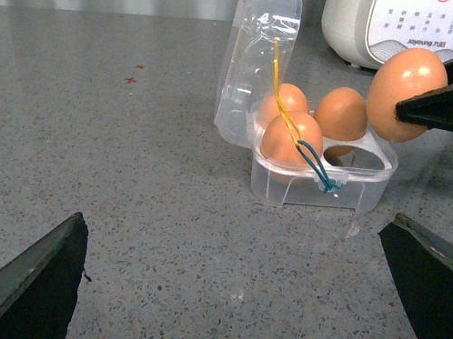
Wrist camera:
* **measured fingertip distance to the egg at column 407, row 94:** 16cm
* **left or right the box at column 319, row 185:** right
